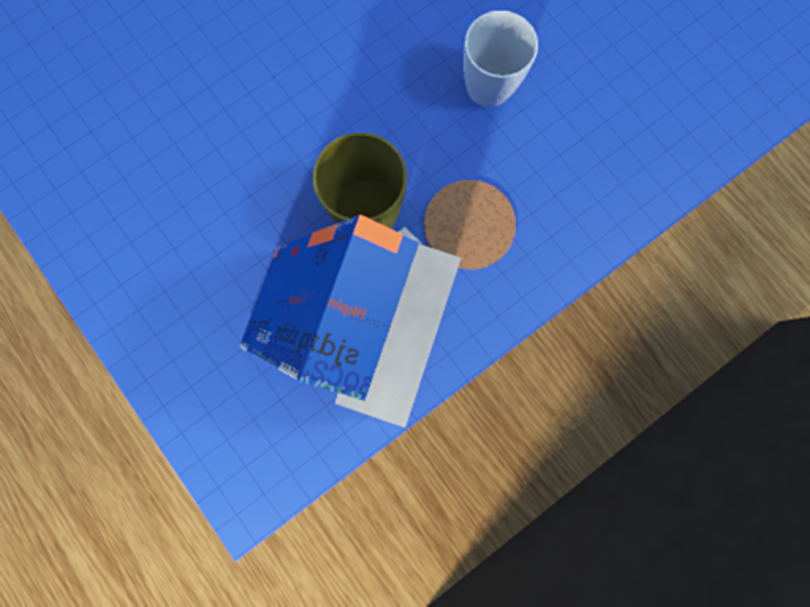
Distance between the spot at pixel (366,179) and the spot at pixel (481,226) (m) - 0.132 m
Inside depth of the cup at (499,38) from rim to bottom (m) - 0.072 m
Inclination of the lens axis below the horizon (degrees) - 82 degrees
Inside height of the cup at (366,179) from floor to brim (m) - 0.088 m
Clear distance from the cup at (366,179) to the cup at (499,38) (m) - 0.118 m
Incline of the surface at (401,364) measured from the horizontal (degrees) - 0 degrees
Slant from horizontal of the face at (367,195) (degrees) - 0 degrees
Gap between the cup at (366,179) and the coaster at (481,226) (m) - 0.028 m
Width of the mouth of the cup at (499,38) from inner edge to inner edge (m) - 0.066 m
